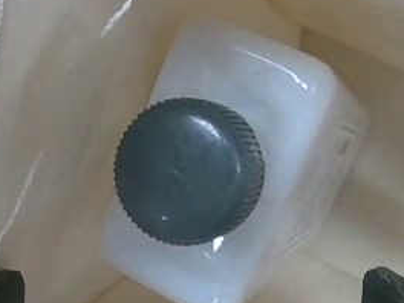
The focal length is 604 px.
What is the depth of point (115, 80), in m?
0.146
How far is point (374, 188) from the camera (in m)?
0.299
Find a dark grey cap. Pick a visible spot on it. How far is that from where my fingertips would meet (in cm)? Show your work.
Where the fingertips would meet: pixel (192, 282), depth ~ 15.0 cm
Dark grey cap: pixel (189, 171), depth ~ 14.0 cm
Forward = object depth - fingertip depth = 14.0 - 15.0 = -1.0 cm
Right of the fingertips ~ -0.1 cm
Down from the fingertips ~ -2.6 cm
Distance = sqrt(forward**2 + right**2 + down**2) = sqrt((-1.0)**2 + (-0.1)**2 + (-2.6)**2) = 2.8 cm
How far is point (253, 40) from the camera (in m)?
0.149
